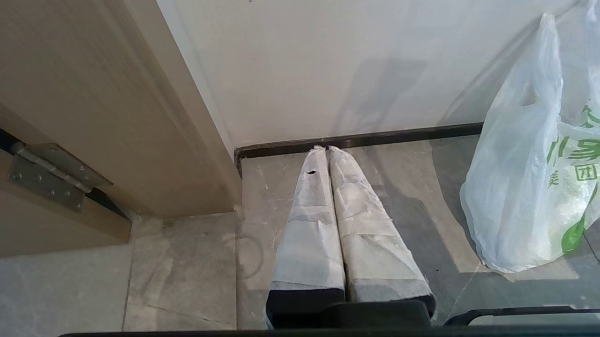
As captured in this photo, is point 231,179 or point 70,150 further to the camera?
point 231,179

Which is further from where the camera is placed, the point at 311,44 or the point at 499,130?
the point at 499,130

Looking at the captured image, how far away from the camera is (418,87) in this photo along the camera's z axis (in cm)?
66.0

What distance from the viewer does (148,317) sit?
0.648 meters

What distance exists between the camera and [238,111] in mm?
666

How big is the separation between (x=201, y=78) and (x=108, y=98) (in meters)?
0.212

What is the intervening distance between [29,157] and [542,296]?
995 mm

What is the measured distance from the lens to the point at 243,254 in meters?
0.706

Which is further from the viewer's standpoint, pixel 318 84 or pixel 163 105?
pixel 318 84

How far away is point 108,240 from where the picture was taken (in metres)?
0.670

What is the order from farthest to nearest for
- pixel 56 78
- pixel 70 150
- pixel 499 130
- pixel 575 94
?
pixel 499 130, pixel 575 94, pixel 70 150, pixel 56 78

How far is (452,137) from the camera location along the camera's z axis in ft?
2.759

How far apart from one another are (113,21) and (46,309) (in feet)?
2.280

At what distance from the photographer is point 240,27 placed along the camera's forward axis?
48.0 centimetres

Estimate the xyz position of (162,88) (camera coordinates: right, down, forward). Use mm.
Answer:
(-167, -104, 368)

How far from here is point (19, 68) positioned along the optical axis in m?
0.318

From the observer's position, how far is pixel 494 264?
66.2 centimetres

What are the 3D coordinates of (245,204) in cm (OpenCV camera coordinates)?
(-13.8, 7.7, 76.8)

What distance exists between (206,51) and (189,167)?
0.659 feet

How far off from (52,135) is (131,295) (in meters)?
0.406

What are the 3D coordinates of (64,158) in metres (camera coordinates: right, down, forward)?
(-0.380, -0.025, 0.491)

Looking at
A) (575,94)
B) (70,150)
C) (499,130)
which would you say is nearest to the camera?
(70,150)

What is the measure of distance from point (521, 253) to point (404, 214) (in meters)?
0.240
